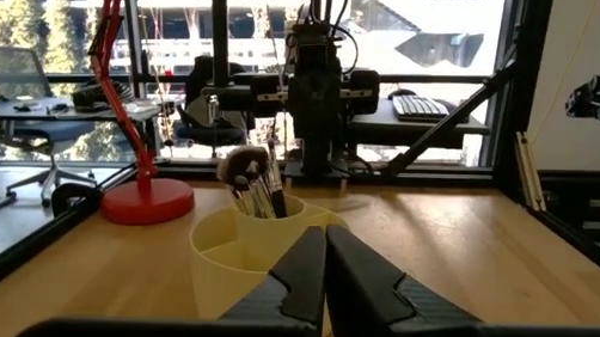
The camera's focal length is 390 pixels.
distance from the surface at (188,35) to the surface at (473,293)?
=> around 345.7 cm
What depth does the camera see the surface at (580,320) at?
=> around 38.4 cm
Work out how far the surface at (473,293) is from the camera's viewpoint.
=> around 42.3 cm
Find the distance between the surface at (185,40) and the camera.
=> around 340.1 cm
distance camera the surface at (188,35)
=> around 339.4 cm
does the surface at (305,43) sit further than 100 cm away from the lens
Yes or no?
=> no
